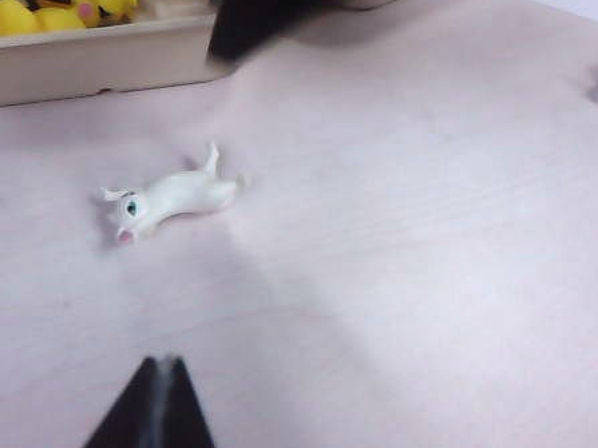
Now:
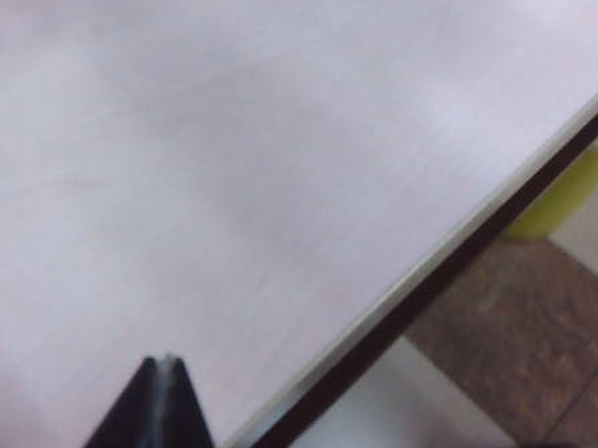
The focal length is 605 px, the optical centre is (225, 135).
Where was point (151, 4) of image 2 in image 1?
[366, 158]
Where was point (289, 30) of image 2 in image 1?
[496, 203]
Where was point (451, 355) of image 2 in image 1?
out of view
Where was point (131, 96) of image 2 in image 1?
[347, 240]
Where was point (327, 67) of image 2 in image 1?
[534, 246]
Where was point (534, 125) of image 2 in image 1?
out of view
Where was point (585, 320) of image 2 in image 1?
out of view
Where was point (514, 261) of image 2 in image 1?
out of view
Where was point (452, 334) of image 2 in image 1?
out of view
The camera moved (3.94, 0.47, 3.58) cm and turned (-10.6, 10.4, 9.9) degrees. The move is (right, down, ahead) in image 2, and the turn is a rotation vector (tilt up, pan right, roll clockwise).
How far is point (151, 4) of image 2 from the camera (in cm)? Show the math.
Match in image 1: (366, 158)
Lens distortion: small
With the camera's turn undone = (366, 158) rotated by (10.6, -10.4, -9.9) degrees = (247, 31)
Disparity in x = 247 - 151 = 96 px
Pixels from centre = 247 - 225 = 22 px
Depth = (focal length * move right - pixels from centre * move ahead) / disparity = (605 * 3.94 - 22 * 3.58) / 96 = (2383.7 - 78.76) / 96 = 2304.94 / 96 = 24.0 cm
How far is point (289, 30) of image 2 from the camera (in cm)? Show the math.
Match in image 1: (496, 203)
Lens distortion: small
With the camera's turn undone = (496, 203) rotated by (10.6, -10.4, -9.9) degrees = (371, 55)
Disparity in x = 371 - 289 = 82 px
Pixels from centre = 371 - 225 = 146 px
Depth = (focal length * move right - pixels from centre * move ahead) / disparity = (605 * 3.94 - 146 * 3.58) / 82 = (2383.7 - 522.68) / 82 = 1861.02 / 82 = 22.7 cm
